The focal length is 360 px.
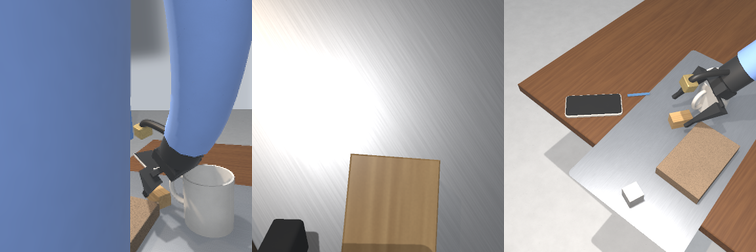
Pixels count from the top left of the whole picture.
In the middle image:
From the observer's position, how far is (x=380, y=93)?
0.485ft

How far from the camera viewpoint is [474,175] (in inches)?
5.71

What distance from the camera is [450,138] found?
0.147 meters

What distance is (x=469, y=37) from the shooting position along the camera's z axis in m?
0.155

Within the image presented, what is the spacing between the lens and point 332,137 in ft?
0.471

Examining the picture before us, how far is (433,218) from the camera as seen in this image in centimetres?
11.3

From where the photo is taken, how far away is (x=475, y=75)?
0.152m

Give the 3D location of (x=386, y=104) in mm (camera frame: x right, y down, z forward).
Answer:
(4, -9, 147)

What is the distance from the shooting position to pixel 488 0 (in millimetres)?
159

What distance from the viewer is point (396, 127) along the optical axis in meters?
0.146
